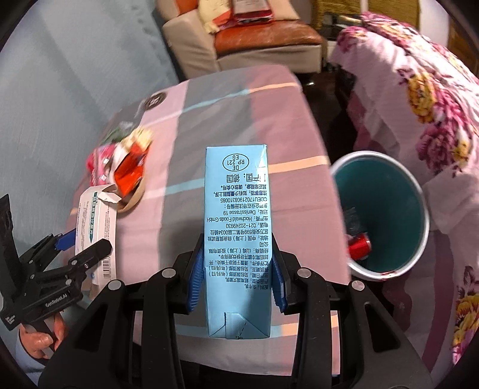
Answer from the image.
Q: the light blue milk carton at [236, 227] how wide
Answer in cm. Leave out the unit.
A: 3.8
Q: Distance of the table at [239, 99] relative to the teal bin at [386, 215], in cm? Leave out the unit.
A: 42.6
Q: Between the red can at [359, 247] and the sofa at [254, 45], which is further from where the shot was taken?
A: sofa
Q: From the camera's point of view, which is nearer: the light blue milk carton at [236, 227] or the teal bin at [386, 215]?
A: light blue milk carton
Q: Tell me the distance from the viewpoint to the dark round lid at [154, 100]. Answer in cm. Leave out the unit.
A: 45.0
